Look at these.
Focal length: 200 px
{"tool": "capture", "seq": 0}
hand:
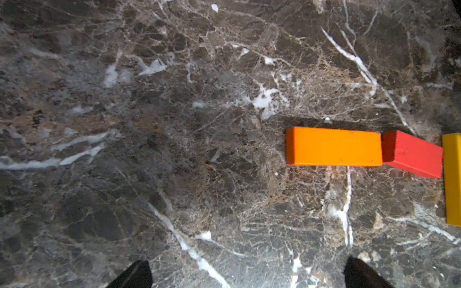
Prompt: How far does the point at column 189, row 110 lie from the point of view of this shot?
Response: 16.3 cm.

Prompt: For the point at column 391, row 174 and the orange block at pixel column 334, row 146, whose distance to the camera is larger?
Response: The point at column 391, row 174.

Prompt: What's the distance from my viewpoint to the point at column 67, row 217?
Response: 13.8 cm.

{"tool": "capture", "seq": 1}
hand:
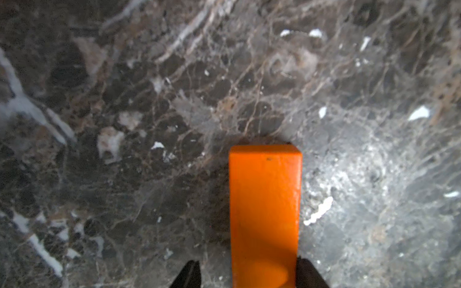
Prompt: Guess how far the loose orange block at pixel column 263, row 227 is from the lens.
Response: 8.3 cm.

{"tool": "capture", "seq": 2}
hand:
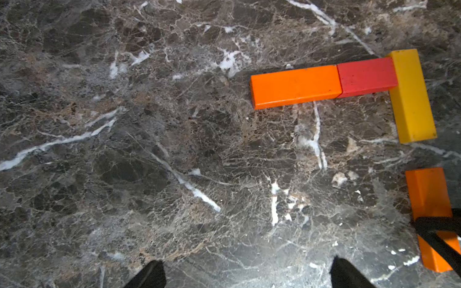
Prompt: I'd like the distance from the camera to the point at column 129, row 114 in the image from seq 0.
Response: 15.4 cm.

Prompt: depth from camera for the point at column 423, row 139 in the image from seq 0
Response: 20.8 cm.

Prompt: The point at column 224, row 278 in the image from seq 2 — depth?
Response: 18.8 cm.

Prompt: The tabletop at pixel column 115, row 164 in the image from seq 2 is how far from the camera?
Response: 20.5 cm.

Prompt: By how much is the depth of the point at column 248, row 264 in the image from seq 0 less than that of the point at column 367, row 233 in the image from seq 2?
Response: 3.7 cm.

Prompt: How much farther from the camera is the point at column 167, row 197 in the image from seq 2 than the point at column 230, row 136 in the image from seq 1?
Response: 10.7 cm.

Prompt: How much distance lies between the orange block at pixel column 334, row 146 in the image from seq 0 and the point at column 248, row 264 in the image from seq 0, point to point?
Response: 11.4 cm.

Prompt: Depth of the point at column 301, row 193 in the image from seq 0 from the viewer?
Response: 17.1 cm.

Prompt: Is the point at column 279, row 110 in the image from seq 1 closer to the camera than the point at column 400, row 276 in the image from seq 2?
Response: Yes.

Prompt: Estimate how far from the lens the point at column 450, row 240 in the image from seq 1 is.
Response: 9.1 cm.

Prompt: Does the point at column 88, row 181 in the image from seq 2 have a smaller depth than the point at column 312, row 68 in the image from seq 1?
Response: No.

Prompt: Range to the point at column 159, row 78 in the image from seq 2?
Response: 21.8 cm.

